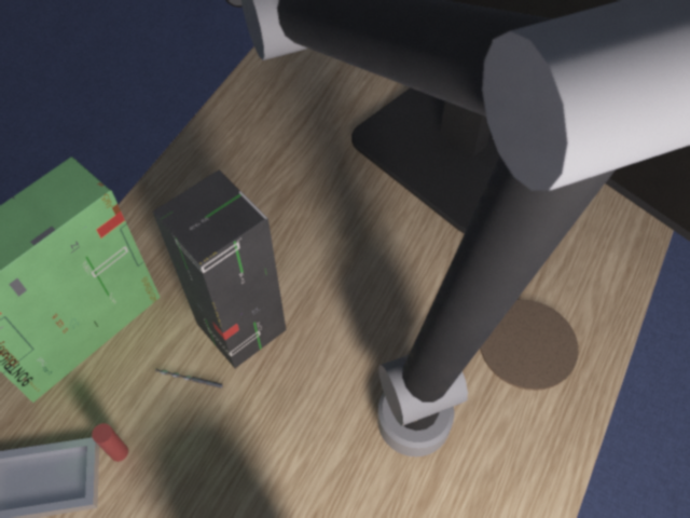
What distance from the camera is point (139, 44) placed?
2.12m

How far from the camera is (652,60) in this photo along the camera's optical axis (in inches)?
8.85

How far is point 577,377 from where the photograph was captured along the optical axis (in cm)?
73.6

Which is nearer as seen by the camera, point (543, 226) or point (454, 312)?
point (543, 226)

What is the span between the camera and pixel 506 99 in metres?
0.25

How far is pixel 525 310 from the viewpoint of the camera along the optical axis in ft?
2.54

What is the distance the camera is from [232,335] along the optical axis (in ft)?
2.25

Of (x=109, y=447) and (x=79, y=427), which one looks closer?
(x=109, y=447)

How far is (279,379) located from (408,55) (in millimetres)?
477

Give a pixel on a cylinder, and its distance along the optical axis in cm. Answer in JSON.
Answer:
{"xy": [110, 442], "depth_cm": 65.1}

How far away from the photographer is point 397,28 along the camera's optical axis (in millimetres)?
330

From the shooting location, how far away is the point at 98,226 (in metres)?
0.64

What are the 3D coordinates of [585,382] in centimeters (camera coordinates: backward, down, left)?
(-73.3, 12.7, -24.8)

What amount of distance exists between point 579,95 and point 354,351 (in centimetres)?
55.7

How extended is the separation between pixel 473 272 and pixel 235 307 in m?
0.34

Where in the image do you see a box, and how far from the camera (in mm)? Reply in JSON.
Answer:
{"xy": [65, 276], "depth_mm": 646}

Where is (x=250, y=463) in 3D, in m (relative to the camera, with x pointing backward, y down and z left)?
(-0.690, 0.198, 0.091)

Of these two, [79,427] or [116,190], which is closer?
[79,427]

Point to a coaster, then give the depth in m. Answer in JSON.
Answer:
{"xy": [532, 346], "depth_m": 0.750}

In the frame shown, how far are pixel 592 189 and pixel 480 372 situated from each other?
0.49m
